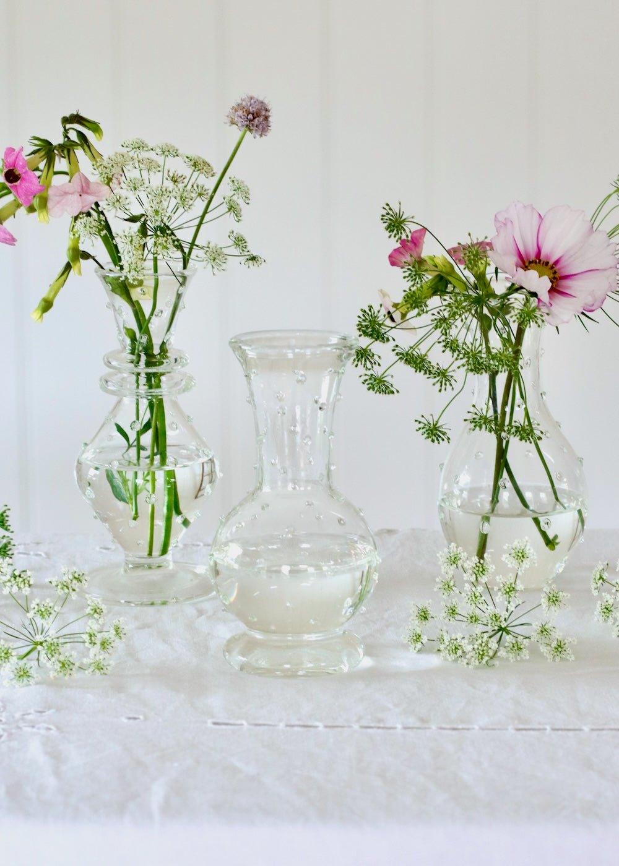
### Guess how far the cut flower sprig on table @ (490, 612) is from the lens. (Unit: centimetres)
roughly 65.4 centimetres

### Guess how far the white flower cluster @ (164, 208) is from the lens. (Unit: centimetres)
roughly 68.9 centimetres

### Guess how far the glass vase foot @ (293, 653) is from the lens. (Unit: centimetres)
roughly 64.2 centimetres

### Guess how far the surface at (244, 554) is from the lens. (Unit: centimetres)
roughly 63.7 centimetres

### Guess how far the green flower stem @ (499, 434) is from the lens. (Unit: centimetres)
roughly 71.3 centimetres

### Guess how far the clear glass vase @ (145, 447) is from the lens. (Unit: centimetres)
roughly 73.7 centimetres

